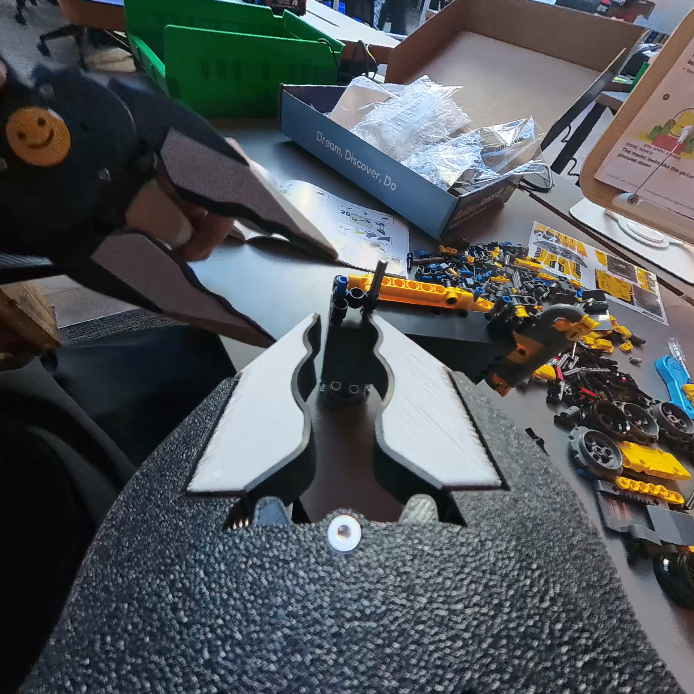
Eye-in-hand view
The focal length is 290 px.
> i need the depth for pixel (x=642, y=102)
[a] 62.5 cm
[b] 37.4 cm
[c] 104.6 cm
b
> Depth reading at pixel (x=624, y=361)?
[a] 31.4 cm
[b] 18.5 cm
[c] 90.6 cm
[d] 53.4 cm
a
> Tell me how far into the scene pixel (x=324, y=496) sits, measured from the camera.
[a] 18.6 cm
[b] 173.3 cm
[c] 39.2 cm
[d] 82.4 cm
a
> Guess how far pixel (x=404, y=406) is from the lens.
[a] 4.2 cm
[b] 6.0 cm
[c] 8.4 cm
c
